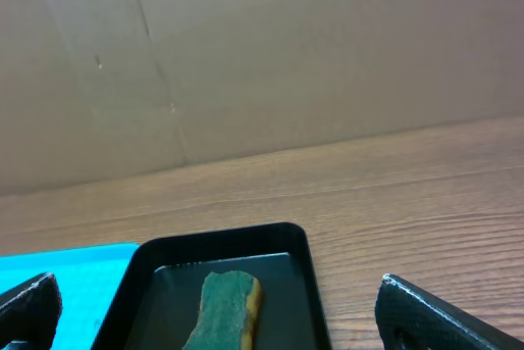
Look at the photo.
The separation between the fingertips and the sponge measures 22 cm.
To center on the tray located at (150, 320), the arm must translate left.
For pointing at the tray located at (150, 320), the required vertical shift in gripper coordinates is down.
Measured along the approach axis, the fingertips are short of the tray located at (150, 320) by 16 cm.
